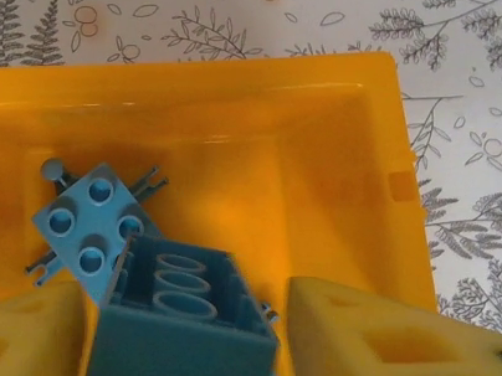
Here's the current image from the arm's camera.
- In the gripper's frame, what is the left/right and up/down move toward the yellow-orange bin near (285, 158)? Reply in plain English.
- Move the gripper 0.040 m right and 0.021 m down.
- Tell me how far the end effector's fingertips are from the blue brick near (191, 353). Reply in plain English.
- Around 0.016 m to the blue brick near (191, 353).
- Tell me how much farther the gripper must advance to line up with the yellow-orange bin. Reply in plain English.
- 0.092 m.
